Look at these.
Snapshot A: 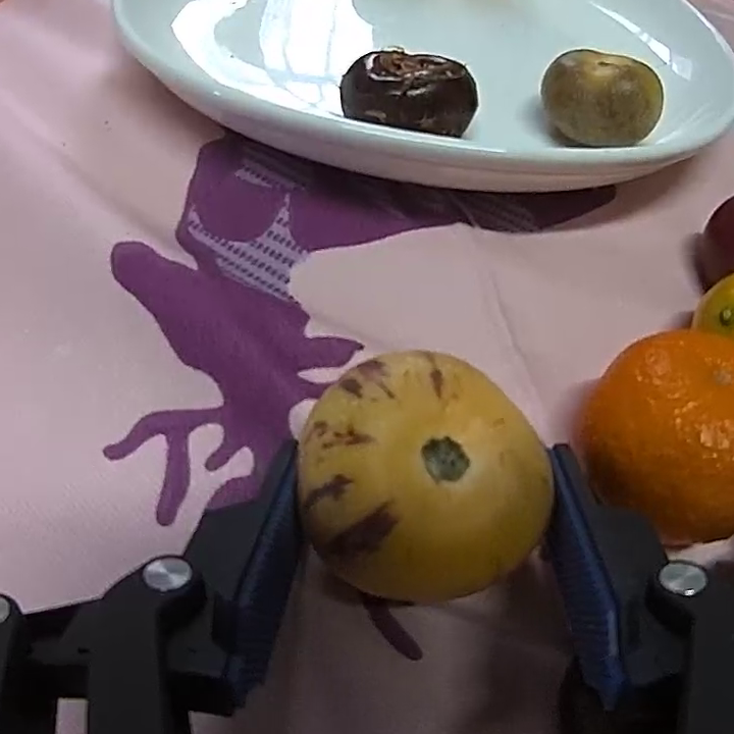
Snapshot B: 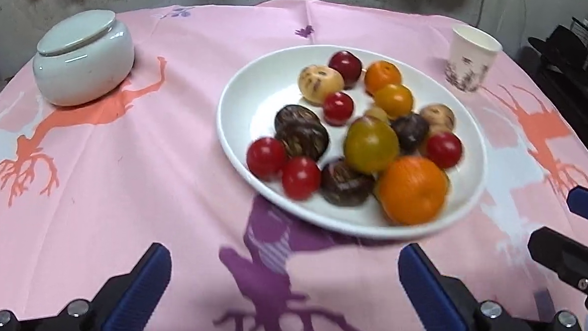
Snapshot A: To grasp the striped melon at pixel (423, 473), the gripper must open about four centimetres.
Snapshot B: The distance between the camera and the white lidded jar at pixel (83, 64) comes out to twenty-seven centimetres.
